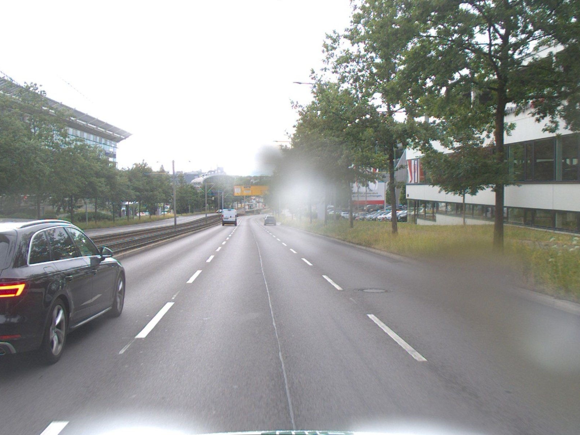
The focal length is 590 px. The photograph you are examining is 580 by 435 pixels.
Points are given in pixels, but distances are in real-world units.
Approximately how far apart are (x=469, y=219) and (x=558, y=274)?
3647cm

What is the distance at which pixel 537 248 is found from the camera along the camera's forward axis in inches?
607

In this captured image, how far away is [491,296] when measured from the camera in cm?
1121

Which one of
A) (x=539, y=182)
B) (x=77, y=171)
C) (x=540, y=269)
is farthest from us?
(x=77, y=171)

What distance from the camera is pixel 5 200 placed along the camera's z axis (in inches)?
2373

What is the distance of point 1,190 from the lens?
52.1m

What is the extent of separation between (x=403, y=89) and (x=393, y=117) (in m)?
10.3

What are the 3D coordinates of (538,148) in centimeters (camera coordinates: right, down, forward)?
(1651, -435, 3932)

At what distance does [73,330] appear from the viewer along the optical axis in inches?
253

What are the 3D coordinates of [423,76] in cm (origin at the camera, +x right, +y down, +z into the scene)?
(373, -377, 1649)

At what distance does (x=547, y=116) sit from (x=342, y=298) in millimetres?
6892

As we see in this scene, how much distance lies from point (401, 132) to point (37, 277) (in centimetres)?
1978

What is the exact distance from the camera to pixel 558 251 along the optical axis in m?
11.4

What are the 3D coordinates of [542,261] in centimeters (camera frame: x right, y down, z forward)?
(587, 96, 1376)

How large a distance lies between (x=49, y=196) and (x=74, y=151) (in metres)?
7.33

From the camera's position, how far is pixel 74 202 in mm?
74417

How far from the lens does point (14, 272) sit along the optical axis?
5.16m

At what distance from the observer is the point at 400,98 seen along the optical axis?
51.2 feet

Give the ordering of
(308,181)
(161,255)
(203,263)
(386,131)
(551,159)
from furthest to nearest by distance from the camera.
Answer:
(308,181) > (551,159) > (386,131) > (161,255) > (203,263)

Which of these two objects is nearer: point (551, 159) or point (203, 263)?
point (203, 263)

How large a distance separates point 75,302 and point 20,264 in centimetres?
116

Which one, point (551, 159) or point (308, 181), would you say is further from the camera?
point (308, 181)

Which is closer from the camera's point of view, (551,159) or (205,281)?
(205,281)
